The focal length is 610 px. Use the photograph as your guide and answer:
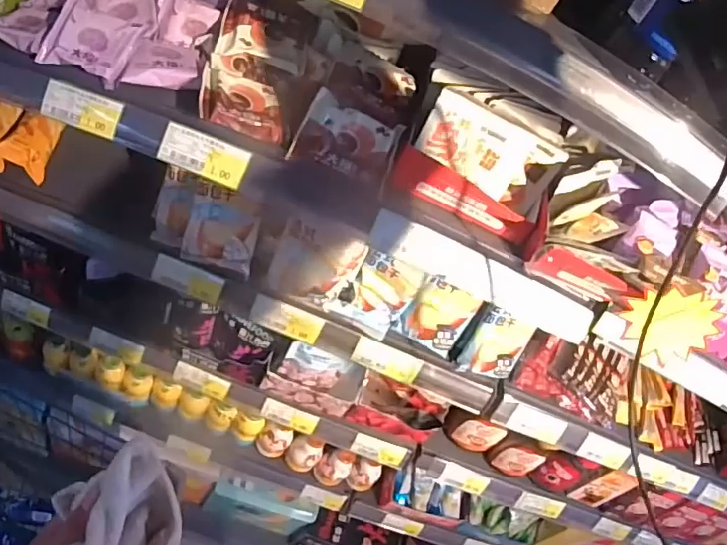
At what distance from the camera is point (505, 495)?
97.3 cm

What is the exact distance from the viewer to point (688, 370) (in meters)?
0.636

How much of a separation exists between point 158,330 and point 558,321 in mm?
531

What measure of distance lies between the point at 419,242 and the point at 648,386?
0.503 meters

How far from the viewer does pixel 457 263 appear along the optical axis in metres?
0.589

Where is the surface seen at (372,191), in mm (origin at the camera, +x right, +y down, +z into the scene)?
(9, -77, 578)

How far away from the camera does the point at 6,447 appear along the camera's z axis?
0.999m

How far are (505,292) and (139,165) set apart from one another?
49.6 cm

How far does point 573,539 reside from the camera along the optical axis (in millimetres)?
1144

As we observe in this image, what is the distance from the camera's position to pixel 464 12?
1.389 ft

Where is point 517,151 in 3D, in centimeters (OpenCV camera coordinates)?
(15.4, -12.1, 58.5)

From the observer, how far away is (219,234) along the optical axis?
665 mm

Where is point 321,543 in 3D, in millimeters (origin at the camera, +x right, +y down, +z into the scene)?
(-88, 621, 1305)

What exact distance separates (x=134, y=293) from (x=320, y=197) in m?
0.339

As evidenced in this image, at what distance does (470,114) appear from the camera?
0.566 m

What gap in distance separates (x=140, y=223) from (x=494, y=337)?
48.0cm

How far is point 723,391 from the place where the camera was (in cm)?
64.3
